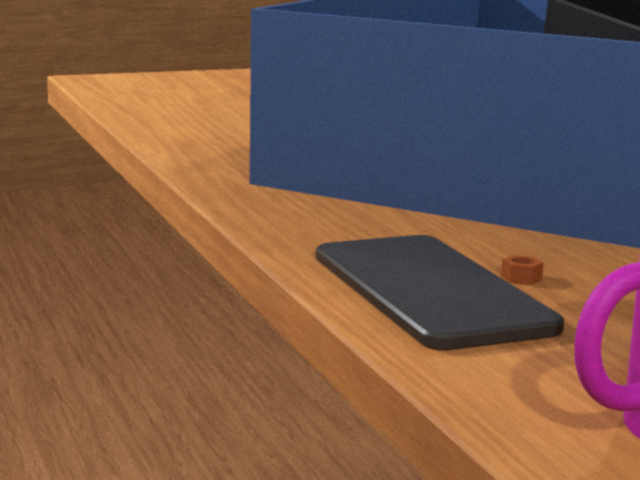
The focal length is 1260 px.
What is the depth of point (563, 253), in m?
0.732
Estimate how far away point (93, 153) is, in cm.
398.7
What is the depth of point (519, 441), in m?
0.489
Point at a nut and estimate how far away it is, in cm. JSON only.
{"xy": [522, 269], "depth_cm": 67.3}
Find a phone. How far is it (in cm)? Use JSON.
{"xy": [438, 292], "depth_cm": 63.3}
